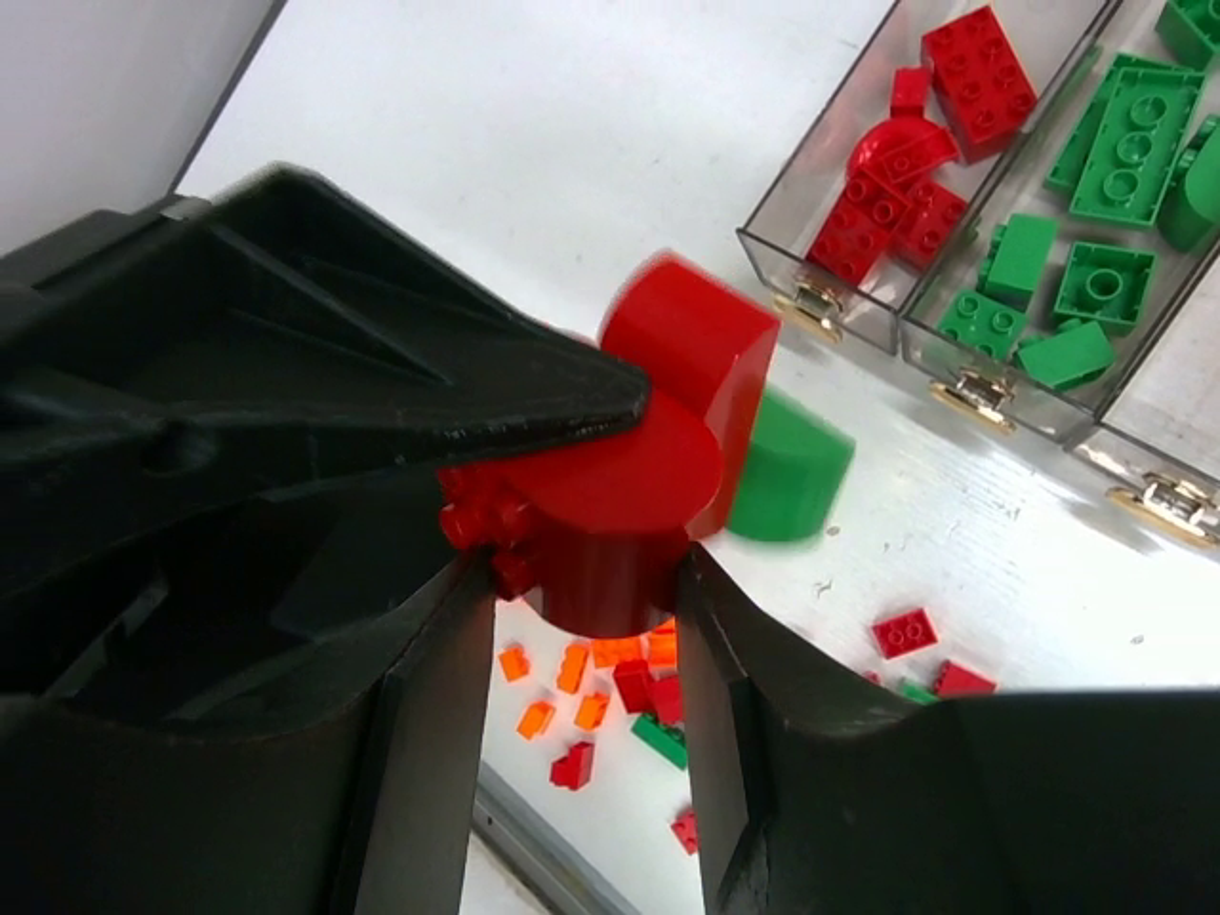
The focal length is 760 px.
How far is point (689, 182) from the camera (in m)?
0.41
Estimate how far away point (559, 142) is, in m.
0.44
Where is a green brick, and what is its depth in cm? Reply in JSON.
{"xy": [1129, 170], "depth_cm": 30.9}
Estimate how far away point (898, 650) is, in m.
0.33
